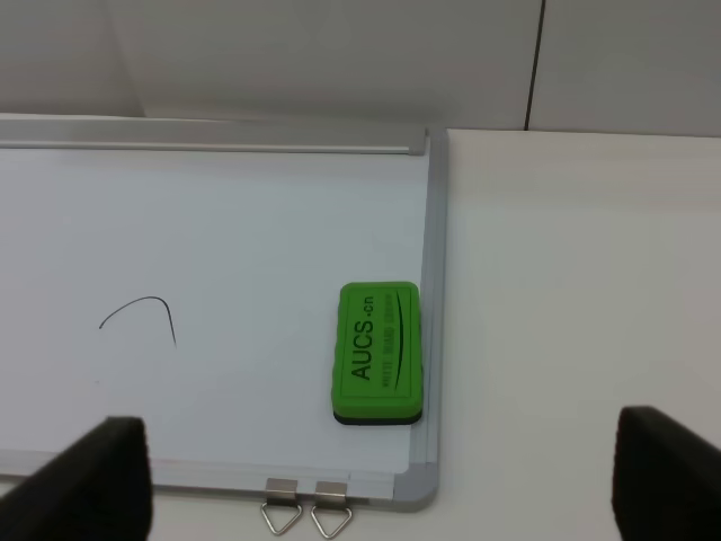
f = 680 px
The additional distance from the camera to pixel (60, 158), beyond the eraser @ (380, 353), is 0.21 m.
By my estimate, pixel (444, 318) is 0.52 m from the camera.
The distance between the camera and pixel (626, 372) comes out to 0.48 m.
Between pixel (207, 315) and pixel (161, 491), the object deeper in the scene is pixel (207, 315).
Relative to the camera, pixel (606, 318) sits at a depth of 0.51 m.
The 3D distance between the eraser @ (380, 353) and pixel (207, 315) comes to 0.15 m.
